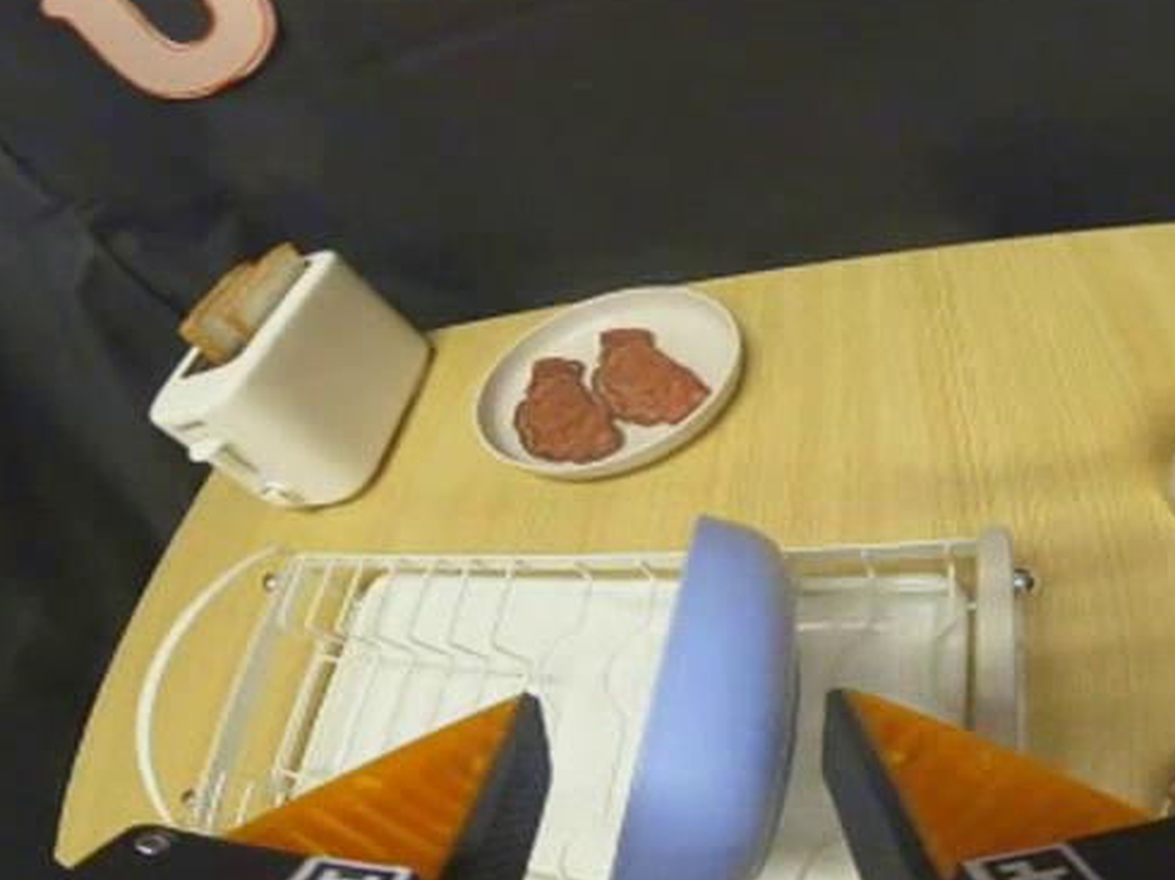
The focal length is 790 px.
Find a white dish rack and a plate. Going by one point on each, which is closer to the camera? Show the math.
White dish rack: pixel (401, 641), depth ≈ 44.9 cm
Plate: pixel (689, 324), depth ≈ 52.7 cm
Depths: 44.9 < 52.7
Closer to the camera: white dish rack
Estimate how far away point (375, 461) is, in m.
0.57
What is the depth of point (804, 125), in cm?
50.6
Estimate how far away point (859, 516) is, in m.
0.40
